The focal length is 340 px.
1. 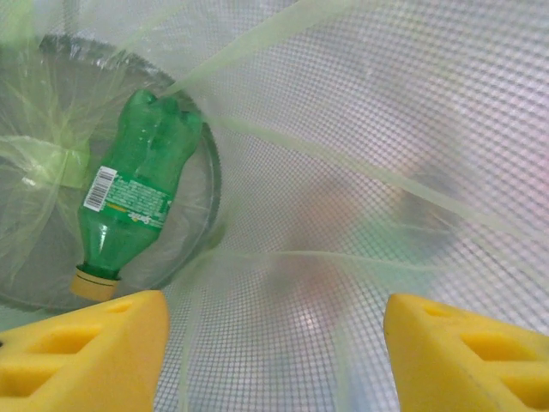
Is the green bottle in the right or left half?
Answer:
Left.
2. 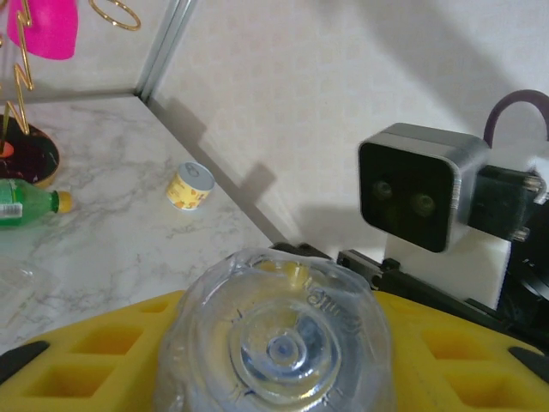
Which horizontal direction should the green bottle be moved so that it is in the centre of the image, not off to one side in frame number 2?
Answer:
Right.
